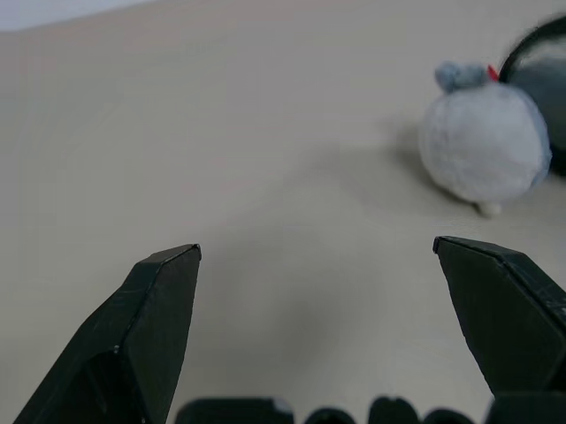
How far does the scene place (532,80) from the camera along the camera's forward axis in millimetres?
175

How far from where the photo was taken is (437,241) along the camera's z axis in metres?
0.11

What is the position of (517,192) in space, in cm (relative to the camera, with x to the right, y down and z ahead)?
(12.7, -1.1, 18.8)

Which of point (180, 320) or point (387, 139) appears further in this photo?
point (387, 139)

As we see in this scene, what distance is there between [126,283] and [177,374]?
0.03m

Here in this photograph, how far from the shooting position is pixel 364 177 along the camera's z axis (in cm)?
23.0

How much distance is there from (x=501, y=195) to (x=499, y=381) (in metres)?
0.14

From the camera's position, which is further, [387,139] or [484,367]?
[387,139]

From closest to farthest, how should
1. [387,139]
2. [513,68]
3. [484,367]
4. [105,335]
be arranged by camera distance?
1. [105,335]
2. [484,367]
3. [513,68]
4. [387,139]

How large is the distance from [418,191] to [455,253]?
0.13m

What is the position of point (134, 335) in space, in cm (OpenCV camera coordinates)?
(-2.7, 2.2, 6.2)

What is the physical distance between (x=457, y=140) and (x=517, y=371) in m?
0.14

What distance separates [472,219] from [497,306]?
0.487 ft

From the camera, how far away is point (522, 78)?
0.18m

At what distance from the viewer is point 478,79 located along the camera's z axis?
18.8cm

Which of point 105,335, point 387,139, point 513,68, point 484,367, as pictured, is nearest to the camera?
point 105,335

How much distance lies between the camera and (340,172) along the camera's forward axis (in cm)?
23.2

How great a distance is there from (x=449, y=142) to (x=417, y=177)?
42 millimetres

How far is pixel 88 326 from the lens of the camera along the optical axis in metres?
0.06

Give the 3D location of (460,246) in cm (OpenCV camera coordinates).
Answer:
(4.8, 0.9, 9.4)

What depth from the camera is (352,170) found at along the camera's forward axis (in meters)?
0.23

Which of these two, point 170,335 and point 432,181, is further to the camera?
point 432,181

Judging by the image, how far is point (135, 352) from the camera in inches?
2.44
